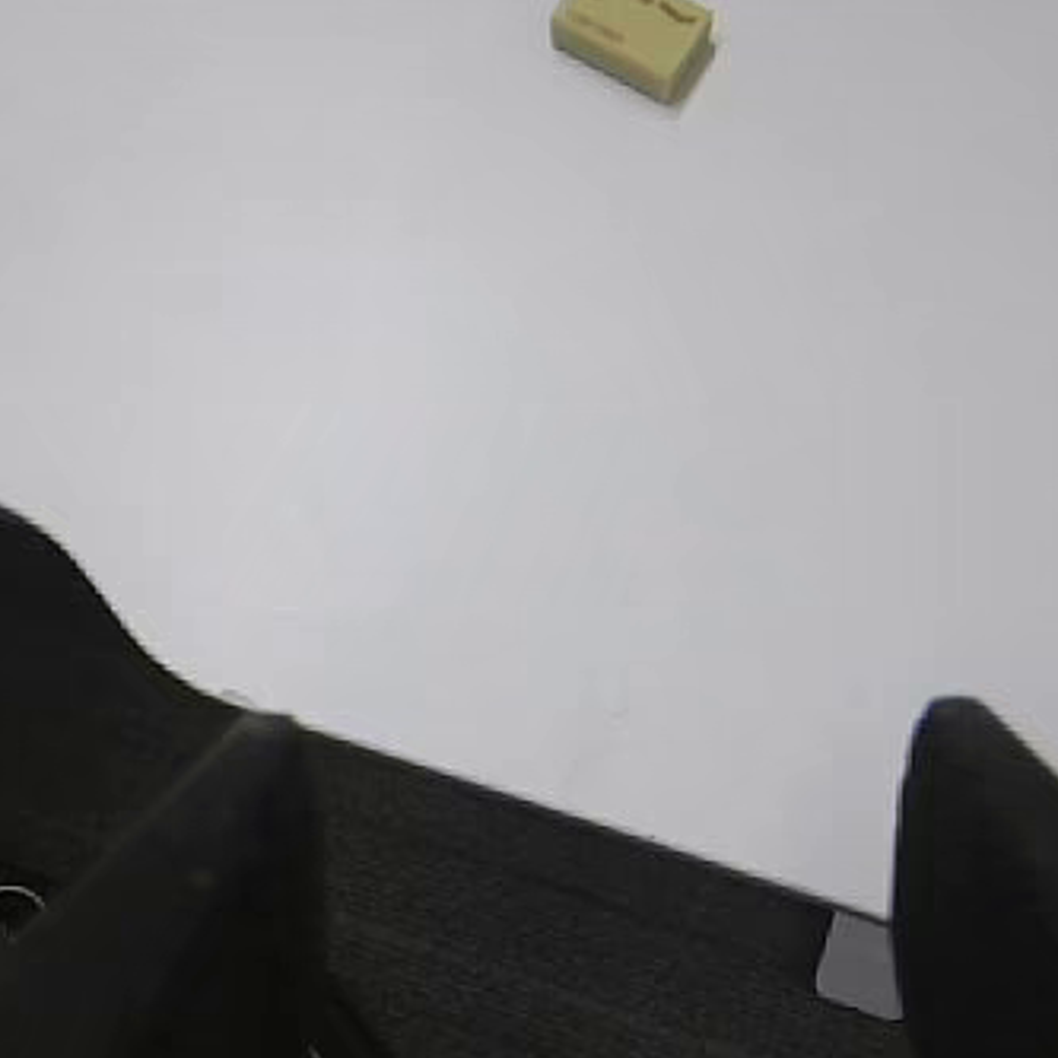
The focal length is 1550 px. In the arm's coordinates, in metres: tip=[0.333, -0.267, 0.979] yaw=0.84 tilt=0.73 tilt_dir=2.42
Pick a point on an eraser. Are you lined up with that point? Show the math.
Eraser: pixel (617, 17)
Spot straight below the gripper: (601, 963)
Gap right in the picture ≈ 0.004 m
Gap up in the picture ≈ 0.198 m
Picture right, in the arm's axes = (cos(yaw), sin(yaw)) = (cos(0.84), sin(0.84)) = (0.667, 0.745)
Picture up, in the arm's axes = (-sin(yaw), cos(yaw)) = (-0.745, 0.667)
Move = gap right × picture right + gap up × picture up = 0.004 × (0.667, 0.745) + 0.198 × (-0.745, 0.667) = (-0.145, 0.135) m
Goal = tip + move = (0.333, -0.267) + (-0.145, 0.135) = (0.188, -0.132) m
Length of the move = √((-0.145)² + 0.135²) = 0.198 m
Lined up (within 0.02 m)? 0.198 ≥ 0.02, so no
